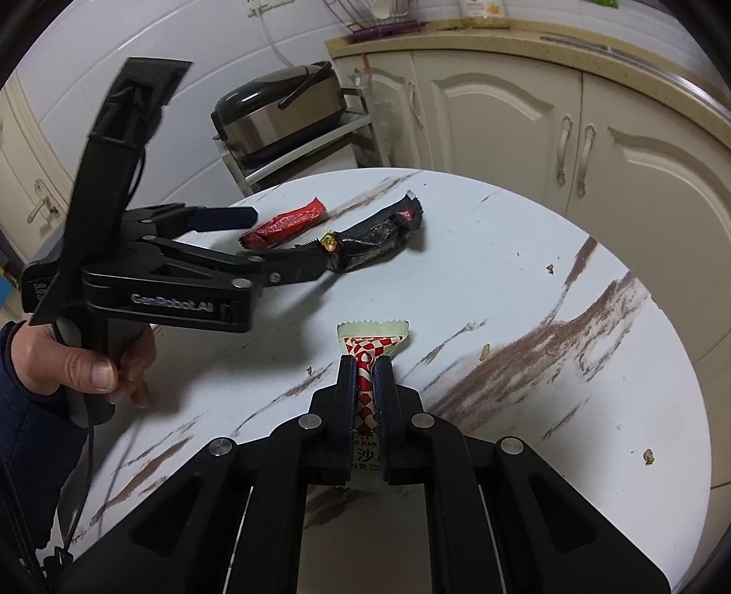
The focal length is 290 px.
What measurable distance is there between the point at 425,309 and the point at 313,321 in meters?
0.062

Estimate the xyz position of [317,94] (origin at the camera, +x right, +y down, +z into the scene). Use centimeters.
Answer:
(-12.0, -51.1, 59.0)

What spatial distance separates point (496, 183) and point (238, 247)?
1.957 feet

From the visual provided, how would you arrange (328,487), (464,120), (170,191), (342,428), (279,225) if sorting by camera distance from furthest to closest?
(170,191)
(464,120)
(279,225)
(328,487)
(342,428)

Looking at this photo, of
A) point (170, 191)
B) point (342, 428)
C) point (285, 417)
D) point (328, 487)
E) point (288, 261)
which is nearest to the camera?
point (342, 428)

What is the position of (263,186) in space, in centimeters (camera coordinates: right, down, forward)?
(-27.5, -29.9, 70.5)

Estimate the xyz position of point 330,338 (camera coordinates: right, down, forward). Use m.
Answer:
(-0.019, 0.022, 0.151)

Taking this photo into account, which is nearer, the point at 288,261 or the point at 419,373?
the point at 419,373

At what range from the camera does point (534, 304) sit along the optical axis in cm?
12.8

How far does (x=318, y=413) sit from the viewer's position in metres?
0.087

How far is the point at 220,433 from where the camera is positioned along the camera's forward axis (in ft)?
0.430

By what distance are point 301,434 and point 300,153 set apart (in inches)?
29.70

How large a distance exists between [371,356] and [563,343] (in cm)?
9.3

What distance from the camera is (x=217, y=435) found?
0.428 feet

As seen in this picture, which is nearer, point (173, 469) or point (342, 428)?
point (342, 428)

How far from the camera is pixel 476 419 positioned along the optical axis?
0.350ft

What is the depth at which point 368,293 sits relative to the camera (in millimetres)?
162

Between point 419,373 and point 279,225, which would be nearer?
point 419,373

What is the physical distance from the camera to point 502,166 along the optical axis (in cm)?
53.9

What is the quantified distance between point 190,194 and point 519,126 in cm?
99.2

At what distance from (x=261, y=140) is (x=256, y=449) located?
0.729 metres

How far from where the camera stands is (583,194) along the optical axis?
389 millimetres

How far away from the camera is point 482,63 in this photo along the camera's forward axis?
380 millimetres
